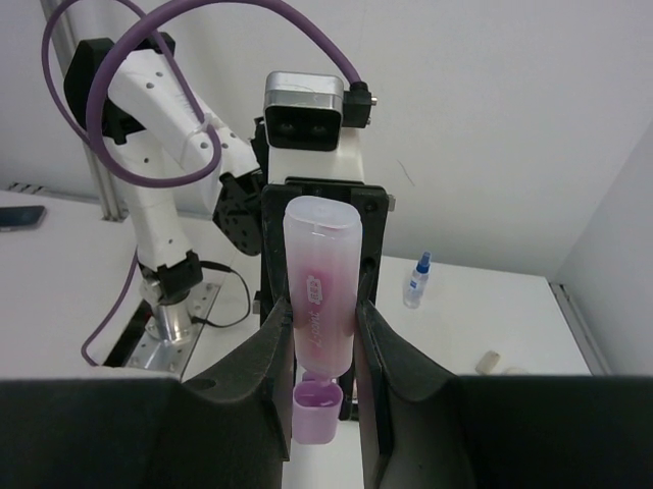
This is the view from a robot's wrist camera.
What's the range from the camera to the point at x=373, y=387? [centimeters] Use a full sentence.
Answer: The distance from the camera to the point at x=373, y=387 is 8.5 cm.
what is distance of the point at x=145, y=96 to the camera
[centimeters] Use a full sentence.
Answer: In this image, the depth of the point at x=145, y=96 is roughly 38.5 cm.
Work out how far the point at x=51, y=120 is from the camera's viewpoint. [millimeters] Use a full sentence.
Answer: The point at x=51, y=120 appears at a camera distance of 850 mm.
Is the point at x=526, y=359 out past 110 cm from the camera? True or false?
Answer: False
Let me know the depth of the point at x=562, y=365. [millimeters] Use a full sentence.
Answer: The camera is separated from the point at x=562, y=365 by 710 mm.
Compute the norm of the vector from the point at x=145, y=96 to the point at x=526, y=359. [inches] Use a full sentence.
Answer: From the point at x=145, y=96 to the point at x=526, y=359 it is 28.0 in.
